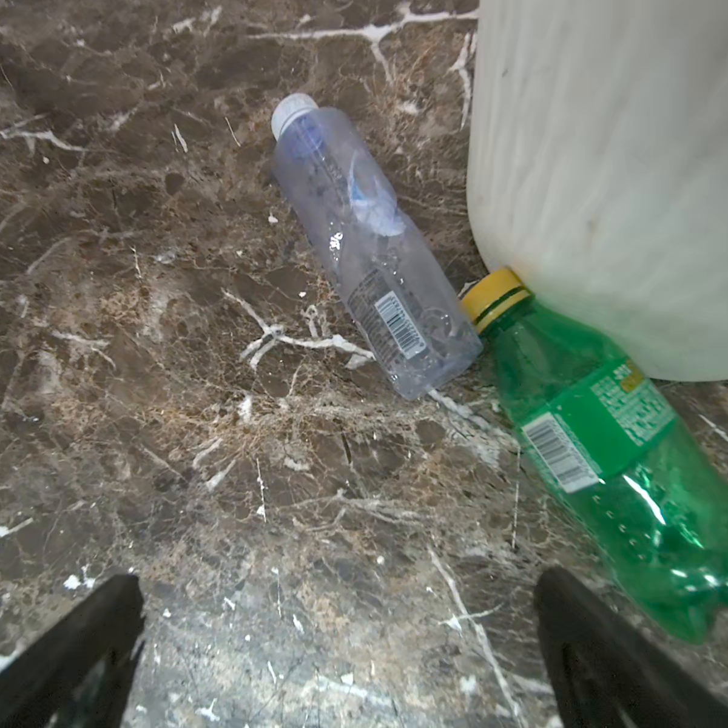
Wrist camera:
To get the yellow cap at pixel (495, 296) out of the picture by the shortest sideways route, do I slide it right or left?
Right.
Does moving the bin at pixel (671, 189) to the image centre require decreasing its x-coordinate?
Yes.
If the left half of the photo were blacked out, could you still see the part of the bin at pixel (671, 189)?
Yes.
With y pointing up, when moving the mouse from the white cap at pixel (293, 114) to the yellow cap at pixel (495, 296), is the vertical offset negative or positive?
Negative.
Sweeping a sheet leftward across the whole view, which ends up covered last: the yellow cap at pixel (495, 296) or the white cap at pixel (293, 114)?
The white cap.
